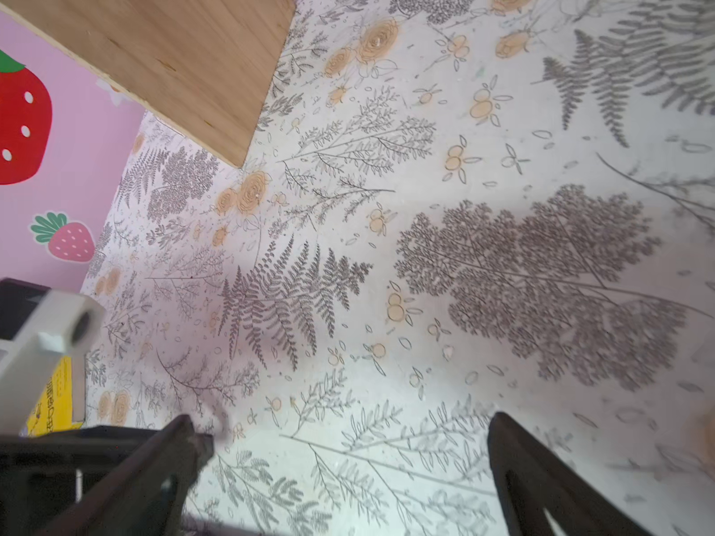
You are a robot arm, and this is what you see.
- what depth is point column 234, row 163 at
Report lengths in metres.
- approx. 0.31 m
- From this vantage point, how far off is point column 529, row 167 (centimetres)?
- approx. 17 cm
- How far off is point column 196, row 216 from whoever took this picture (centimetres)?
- approx. 34 cm
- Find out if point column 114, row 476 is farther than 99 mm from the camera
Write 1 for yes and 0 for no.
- 0
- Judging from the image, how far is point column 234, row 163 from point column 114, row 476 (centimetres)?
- approx. 29 cm
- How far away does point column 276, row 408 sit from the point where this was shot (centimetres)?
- approx. 21 cm
